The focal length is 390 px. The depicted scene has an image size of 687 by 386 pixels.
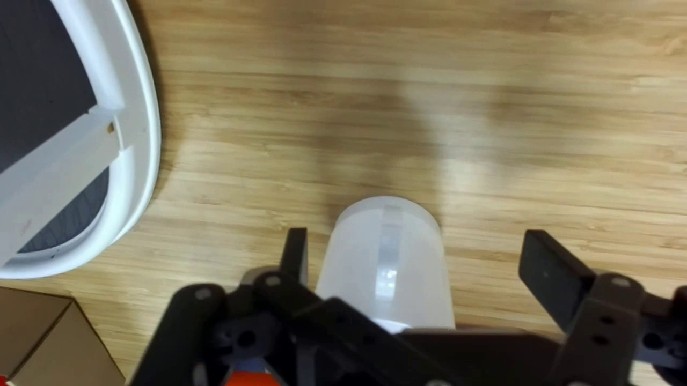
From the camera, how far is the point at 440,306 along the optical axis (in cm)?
18.1

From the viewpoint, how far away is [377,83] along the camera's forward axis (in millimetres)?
189

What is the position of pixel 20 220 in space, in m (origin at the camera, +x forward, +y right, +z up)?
(0.131, -0.107, -0.009)

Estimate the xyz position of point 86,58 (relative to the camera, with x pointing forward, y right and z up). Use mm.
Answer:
(161, -105, 56)

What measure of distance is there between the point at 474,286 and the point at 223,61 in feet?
0.685

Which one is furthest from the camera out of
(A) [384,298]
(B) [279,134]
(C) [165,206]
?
(C) [165,206]

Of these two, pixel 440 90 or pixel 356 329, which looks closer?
pixel 356 329

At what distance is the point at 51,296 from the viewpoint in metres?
0.344

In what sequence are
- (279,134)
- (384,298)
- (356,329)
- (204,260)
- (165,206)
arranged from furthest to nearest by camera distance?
(204,260)
(165,206)
(279,134)
(384,298)
(356,329)

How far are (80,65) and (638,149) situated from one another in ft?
0.881

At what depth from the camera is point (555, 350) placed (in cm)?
9.0

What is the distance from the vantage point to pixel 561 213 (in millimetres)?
221

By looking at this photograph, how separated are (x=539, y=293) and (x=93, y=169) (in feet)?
0.604

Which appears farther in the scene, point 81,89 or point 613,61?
point 81,89

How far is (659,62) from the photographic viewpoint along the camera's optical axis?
16.8 cm

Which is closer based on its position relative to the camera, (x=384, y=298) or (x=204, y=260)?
(x=384, y=298)

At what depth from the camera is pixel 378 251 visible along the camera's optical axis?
0.191 m

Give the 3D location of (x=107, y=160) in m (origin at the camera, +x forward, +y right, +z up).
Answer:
(0.172, -0.103, 0.015)

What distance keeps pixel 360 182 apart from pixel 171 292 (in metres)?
0.197

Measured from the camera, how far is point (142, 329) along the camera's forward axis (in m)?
0.364

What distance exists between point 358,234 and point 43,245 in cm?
21.6

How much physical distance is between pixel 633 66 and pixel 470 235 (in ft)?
0.383

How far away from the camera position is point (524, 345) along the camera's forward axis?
92 millimetres
